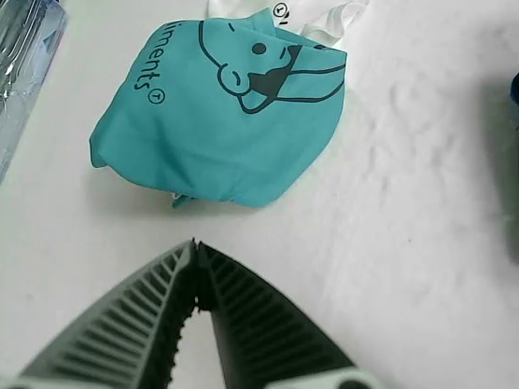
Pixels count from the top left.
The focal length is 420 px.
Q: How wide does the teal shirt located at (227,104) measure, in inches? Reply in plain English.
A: It's about 6.1 inches across.
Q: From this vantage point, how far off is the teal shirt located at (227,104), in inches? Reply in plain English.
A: Looks like 11.7 inches.
